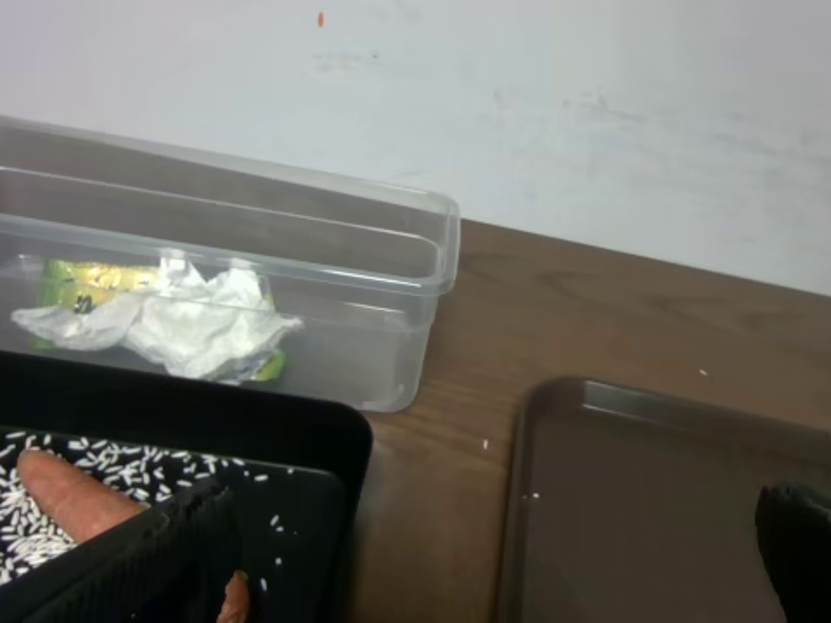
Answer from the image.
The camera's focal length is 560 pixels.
Q: How far is the black tray at 11,391 from the end of the gripper fingers?
A: The black tray at 11,391 is 29.4cm away.
